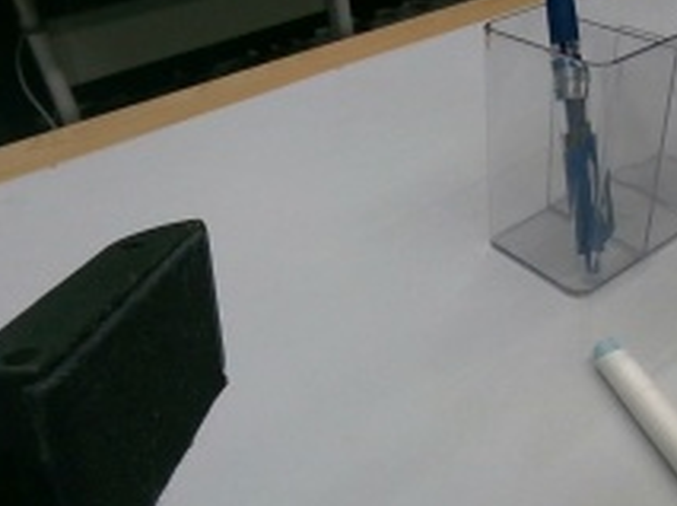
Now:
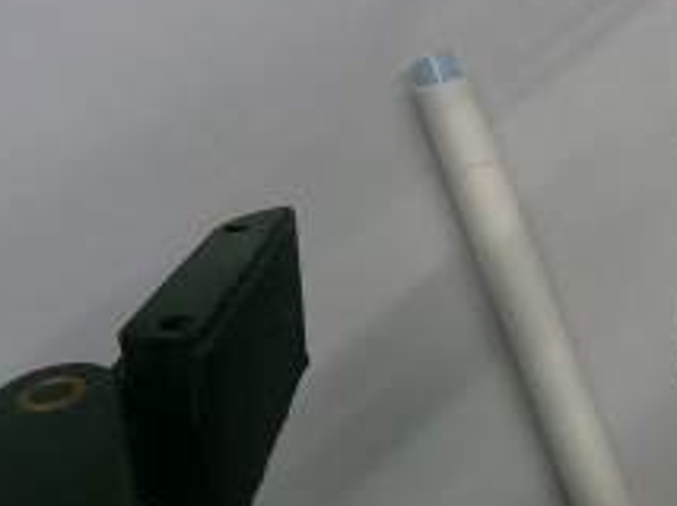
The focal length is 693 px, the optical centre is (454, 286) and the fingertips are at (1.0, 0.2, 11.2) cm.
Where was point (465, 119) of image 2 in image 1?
[631, 367]
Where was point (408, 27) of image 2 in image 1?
[582, 338]
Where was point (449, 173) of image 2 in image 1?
[626, 401]
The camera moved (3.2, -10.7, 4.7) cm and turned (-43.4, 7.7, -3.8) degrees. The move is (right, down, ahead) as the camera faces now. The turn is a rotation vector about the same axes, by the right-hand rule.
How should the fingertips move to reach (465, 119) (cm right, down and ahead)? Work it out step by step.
Match in image 1: (631, 367)
Lens distortion: small
Corrected for the turn = (631, 367) rotated by (43.4, -7.7, 3.8) degrees = (572, -213)
Parallax in y = -213 − 119 = -332 px
Pixels from centre = -213 − 286 = -499 px
Depth = (focal length × move down − pixels from centre × move ahead) ÷ parallax = (693 × (-10.7) − (-499) × 4.7) ÷ (-332) = (-7415.1 − (-2345.3)) ÷ (-332) = -5069.8 ÷ (-332) = 15.3 cm
Right of the camera = (x − centre x) × depth ÷ focal length = (465 − 454) × 15.3 ÷ 693 = 0.2 cm
Down from the camera = (y − centre y) × depth ÷ focal length = (119 − 286) × 15.3 ÷ 693 = -3.7 cm
From the fingertips = (right, down, depth) − fingertips = (0.2, -3.7, 15.3) − (1.0, 0.2, 11.2) = (-0.8, -3.9, 4.1) cm
Would the fingertips close on that exact spot? no
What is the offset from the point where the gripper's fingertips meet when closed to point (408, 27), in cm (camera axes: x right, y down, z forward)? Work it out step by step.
Match in image 1: (582, 338)
Lens distortion: small
Corrected for the turn = (582, 338) rotated by (43.4, -7.7, 3.8) degrees = (521, -264)
Parallax in y = -264 − 27 = -291 px
Pixels from centre = -264 − 286 = -550 px
Depth = (focal length × move down − pixels from centre × move ahead) ÷ parallax = (693 × (-10.7) − (-550) × 4.7) ÷ (-291) = (-7415.1 − (-2585)) ÷ (-291) = -4830.1 ÷ (-291) = 16.6 cm
Right of the camera = (x − centre x) × depth ÷ focal length = (408 − 454) × 16.6 ÷ 693 = -1.1 cm
Down from the camera = (y − centre y) × depth ÷ focal length = (27 − 286) × 16.6 ÷ 693 = -6.2 cm
From the fingertips = (right, down, depth) − fingertips = (-1.1, -6.2, 16.6) − (1.0, 0.2, 11.2) = (-2.1, -6.4, 5.4) cm
Would the fingertips close on that exact spot? no
